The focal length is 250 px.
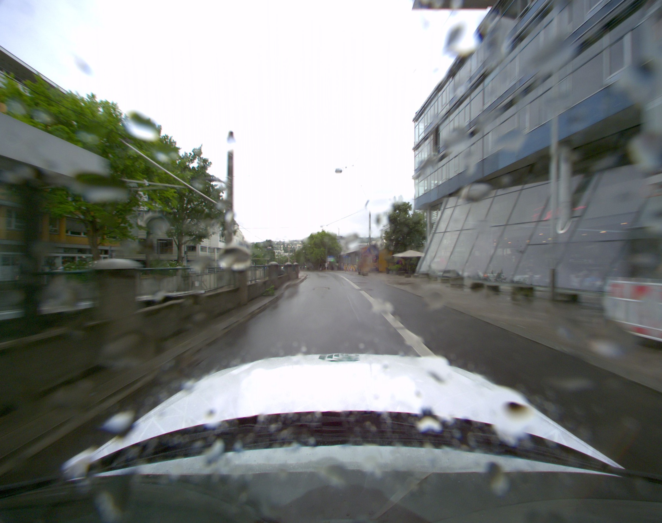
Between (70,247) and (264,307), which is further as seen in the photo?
(70,247)

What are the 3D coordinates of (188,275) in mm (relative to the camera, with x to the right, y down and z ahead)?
(-3157, 327, 5321)

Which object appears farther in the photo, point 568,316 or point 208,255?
point 208,255

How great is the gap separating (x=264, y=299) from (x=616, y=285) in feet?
30.5

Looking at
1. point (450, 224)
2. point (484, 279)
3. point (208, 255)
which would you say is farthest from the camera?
point (208, 255)

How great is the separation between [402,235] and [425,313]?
110ft

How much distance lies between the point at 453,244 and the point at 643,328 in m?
17.1

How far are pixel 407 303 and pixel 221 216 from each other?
37497mm

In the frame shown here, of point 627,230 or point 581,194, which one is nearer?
point 627,230

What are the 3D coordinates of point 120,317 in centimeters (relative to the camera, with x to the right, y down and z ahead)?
(-297, 78, 342)

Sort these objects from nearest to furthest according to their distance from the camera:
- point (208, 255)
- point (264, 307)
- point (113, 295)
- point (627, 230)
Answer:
1. point (113, 295)
2. point (627, 230)
3. point (264, 307)
4. point (208, 255)

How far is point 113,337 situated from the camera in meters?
3.34

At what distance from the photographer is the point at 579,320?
19.1 ft

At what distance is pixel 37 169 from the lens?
2.86 m

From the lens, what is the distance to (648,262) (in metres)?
4.13

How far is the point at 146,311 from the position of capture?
3976mm

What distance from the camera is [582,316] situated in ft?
20.9

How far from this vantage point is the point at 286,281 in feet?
53.7

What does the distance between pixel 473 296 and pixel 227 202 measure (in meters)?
10.00

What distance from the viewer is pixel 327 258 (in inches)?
2884

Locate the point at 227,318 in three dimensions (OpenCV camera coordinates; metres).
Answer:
(-2.81, 1.48, 6.42)

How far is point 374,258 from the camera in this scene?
3911 cm

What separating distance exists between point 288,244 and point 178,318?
15.4 m
